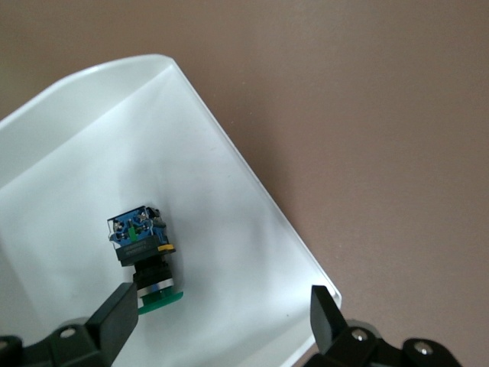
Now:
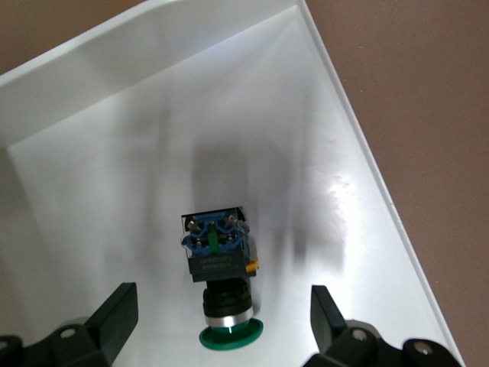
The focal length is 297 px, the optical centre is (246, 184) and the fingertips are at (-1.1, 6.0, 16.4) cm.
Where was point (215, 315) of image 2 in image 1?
[141, 286]
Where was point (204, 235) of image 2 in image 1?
[125, 230]
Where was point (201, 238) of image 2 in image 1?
[124, 233]
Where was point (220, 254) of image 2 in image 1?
[137, 241]
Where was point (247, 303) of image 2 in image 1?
[166, 274]
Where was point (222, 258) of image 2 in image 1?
[139, 243]
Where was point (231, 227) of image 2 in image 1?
[143, 220]
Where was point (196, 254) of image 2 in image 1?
[121, 245]
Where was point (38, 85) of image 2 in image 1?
out of view
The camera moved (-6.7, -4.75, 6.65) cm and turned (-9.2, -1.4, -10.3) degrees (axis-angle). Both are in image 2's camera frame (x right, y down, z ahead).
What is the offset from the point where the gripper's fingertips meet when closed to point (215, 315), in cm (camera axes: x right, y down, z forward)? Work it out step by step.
Same point in image 1: (141, 286)
Lens distortion: small
Without the rotation = (141, 286) rotated by (9.2, 1.4, 10.3) degrees = (141, 216)
Shift in y = 216 − 315 = -99 px
Pixels from centre = 216 − 184 = 32 px
Depth = (focal length × move down − pixels from centre × move ahead) / shift = (297 × (-4.75) − 32 × 6.65) / (-99) = (-1410.75 − 212.8) / (-99) = -1623.55 / (-99) = 16.4 cm
Right of the camera = (x − centre x) × depth / focal length = (215 − 246) × 16.4 / 297 = -1.7 cm
Down from the camera = (y − centre y) × depth / focal length = (315 − 184) × 16.4 / 297 = 7.2 cm
From the fingertips = (right, down, depth) − fingertips = (-1.7, 7.2, 16.4) − (-1.1, 6.0, 16.4) = (-0.6, 1.2, 0.0) cm
Between the fingers? maybe
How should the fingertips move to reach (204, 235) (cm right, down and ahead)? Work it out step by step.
Same point in image 1: (125, 230)
Lens distortion: small
Without the rotation = (125, 230) rotated by (9.2, 1.4, 10.3) degrees = (132, 161)
Shift in y = 161 − 235 = -74 px
Pixels from centre = 161 − 184 = -23 px
Depth = (focal length × move down − pixels from centre × move ahead) / shift = (297 × (-4.75) − (-23) × 6.65) / (-74) = (-1410.75 − (-152.95)) / (-74) = -1257.8 / (-74) = 17.0 cm
Right of the camera = (x − centre x) × depth / focal length = (204 − 246) × 17.0 / 297 = -2.4 cm
Down from the camera = (y − centre y) × depth / focal length = (235 − 184) × 17.0 / 297 = 2.9 cm
From the fingertips = (right, down, depth) − fingertips = (-2.4, 2.9, 17.0) − (-1.1, 6.0, 16.4) = (-1.3, -3.1, 0.6) cm
Between the fingers? no
